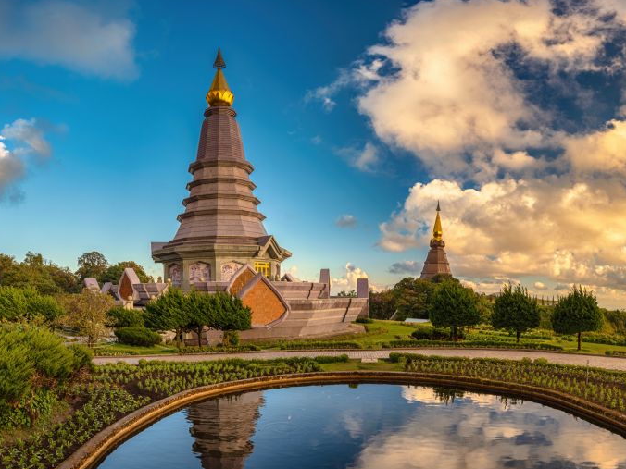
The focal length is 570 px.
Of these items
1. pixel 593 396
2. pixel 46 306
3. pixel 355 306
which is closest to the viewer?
pixel 593 396

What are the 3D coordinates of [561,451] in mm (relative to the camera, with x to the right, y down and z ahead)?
(7556, 6640, 16613)

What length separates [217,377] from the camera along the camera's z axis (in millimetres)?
27053

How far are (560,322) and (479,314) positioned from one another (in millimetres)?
6221

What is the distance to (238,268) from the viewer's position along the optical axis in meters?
51.9

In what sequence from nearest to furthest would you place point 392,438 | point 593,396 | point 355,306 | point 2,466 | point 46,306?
point 2,466
point 392,438
point 593,396
point 46,306
point 355,306

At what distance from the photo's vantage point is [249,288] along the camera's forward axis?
43208mm

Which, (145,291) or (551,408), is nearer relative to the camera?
(551,408)

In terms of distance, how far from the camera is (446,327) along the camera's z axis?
4849 centimetres

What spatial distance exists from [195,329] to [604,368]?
2562cm

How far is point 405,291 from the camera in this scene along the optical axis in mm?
76039

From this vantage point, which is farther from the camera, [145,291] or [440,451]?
[145,291]

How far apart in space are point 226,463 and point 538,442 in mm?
9597

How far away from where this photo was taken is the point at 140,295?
52740 mm

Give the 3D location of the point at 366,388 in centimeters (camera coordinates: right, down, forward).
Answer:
(255, 726, 2685)

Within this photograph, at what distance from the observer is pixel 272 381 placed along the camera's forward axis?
90.2 feet

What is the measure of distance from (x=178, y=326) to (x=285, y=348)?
7.09m

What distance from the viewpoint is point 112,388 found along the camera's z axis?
946 inches

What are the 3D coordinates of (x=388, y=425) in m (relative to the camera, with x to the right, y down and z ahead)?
(2.67, 6.72, 19.85)

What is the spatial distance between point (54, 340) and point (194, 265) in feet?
110

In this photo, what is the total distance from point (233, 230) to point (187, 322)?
637 inches

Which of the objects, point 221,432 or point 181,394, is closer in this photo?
point 221,432

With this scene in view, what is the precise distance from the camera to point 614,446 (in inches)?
677
